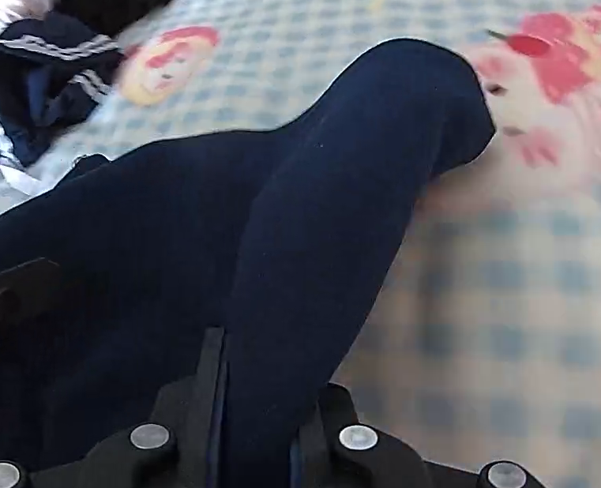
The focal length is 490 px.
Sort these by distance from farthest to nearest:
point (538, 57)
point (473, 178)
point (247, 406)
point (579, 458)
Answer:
point (538, 57) → point (473, 178) → point (579, 458) → point (247, 406)

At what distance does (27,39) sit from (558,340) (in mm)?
455

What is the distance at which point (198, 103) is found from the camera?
359mm

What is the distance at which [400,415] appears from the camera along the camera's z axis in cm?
18.7

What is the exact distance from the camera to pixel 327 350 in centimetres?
10.4

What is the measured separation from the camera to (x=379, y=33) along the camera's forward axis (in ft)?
1.149

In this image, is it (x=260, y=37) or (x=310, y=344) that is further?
(x=260, y=37)

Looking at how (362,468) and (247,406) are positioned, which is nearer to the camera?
(362,468)

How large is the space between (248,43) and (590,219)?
316 millimetres

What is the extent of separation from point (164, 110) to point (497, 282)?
28.7 centimetres

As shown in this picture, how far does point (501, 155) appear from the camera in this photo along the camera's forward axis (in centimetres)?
24.6

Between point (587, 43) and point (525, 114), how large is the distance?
10.2 cm

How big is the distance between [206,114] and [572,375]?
0.294 meters

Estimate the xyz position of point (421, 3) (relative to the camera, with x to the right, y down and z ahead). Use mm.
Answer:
(106, -199, 363)

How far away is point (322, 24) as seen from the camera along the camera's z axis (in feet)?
1.257

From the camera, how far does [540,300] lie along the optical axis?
0.627ft

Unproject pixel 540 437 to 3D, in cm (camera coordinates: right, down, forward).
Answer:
(9.4, 7.5, 16.1)

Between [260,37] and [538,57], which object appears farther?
[260,37]

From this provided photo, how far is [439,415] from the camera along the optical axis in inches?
7.12

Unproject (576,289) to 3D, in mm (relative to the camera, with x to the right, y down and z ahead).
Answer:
(121, 21, 188)

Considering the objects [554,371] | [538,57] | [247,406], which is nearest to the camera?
[247,406]

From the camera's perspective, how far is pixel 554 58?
283 millimetres

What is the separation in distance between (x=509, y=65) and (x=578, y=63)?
0.169ft
